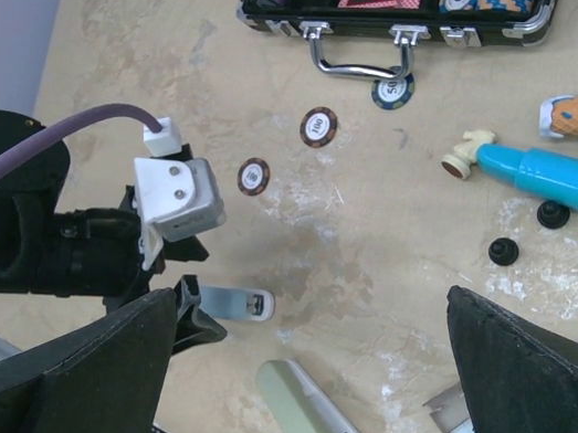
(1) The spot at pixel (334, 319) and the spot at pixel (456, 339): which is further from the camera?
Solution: I'd go with the spot at pixel (334, 319).
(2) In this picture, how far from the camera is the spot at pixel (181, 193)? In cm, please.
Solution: I'd estimate 29.0 cm.
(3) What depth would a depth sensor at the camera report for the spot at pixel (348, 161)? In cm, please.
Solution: 43.9 cm.
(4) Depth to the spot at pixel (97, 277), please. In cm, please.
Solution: About 32.1 cm.
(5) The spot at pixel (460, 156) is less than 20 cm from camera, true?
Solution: No.
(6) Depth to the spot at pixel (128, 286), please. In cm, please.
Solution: Estimated at 33.1 cm.
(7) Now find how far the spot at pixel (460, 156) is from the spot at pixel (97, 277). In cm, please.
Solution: ~27.5 cm
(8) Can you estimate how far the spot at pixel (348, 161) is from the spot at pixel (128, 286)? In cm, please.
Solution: They're about 21.9 cm apart.
